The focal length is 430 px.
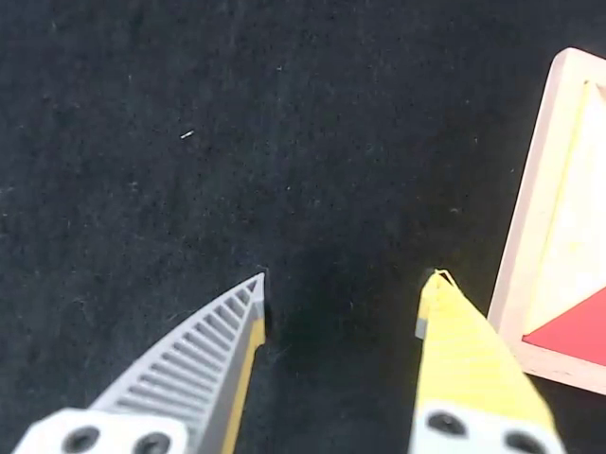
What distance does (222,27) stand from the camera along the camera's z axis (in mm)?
152

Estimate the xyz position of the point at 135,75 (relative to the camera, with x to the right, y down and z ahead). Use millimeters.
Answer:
(-54, -50, 148)

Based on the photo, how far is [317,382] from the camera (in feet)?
0.49

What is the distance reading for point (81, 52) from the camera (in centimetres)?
14.7

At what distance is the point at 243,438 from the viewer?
0.15 meters

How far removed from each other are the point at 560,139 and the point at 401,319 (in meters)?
0.09

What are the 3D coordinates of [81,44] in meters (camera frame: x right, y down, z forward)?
(-0.072, -0.060, 0.147)

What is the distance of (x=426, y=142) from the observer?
0.16 meters

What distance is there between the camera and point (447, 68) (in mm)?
161

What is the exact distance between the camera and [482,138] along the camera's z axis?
0.16 m

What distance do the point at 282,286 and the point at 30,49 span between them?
0.383 ft

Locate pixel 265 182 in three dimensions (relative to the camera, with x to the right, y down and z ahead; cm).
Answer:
(-1.0, -1.4, 15.1)

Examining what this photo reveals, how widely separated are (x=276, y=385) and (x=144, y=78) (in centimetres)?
11.5

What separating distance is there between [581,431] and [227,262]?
14.7 centimetres

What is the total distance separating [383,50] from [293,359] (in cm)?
11.6

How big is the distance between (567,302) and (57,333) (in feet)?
0.59

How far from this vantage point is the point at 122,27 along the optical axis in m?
0.15

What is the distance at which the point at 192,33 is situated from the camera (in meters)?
0.15
